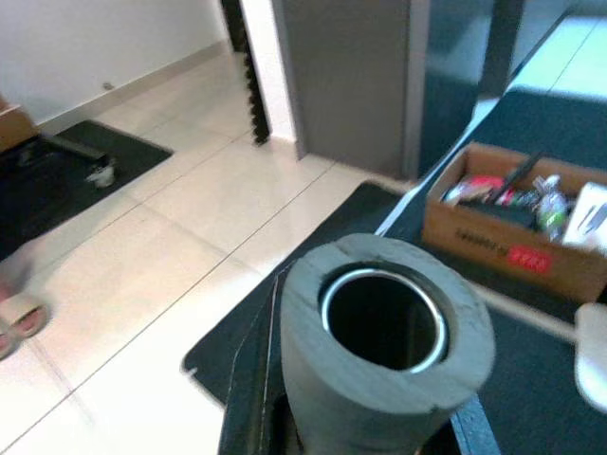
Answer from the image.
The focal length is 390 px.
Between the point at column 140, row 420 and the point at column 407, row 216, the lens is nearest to the point at column 140, row 420.
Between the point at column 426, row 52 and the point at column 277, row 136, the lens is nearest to the point at column 426, row 52.
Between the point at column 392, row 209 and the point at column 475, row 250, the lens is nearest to the point at column 475, row 250.
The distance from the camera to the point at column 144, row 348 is 1032 millimetres.
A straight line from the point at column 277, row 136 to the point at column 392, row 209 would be 608 millimetres long.
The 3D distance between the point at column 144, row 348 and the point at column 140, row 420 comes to 191 millimetres.
